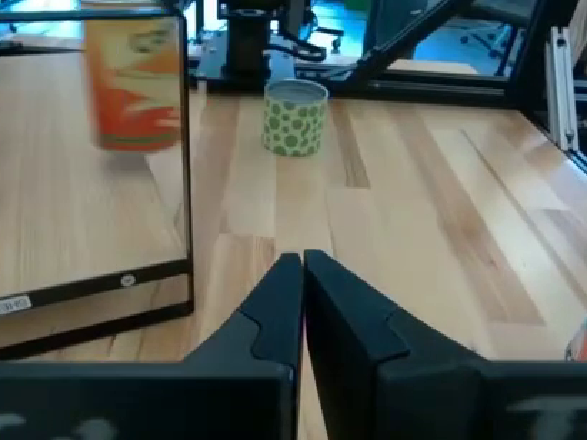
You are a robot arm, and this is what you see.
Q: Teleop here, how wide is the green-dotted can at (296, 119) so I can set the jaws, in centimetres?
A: 6.0 centimetres
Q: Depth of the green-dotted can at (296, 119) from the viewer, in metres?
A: 0.441 metres
